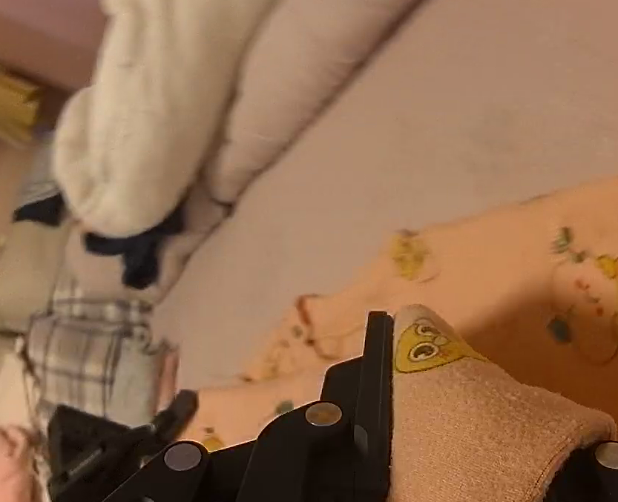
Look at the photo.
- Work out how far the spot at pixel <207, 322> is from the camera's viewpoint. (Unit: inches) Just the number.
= 21.6
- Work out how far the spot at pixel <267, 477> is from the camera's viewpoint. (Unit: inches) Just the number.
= 2.7
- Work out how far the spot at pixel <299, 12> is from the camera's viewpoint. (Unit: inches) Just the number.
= 12.9
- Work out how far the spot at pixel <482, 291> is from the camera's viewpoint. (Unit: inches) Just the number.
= 6.5
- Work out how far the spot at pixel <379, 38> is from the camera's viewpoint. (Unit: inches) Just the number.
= 12.1
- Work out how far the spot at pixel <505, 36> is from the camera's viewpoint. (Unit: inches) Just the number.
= 7.5
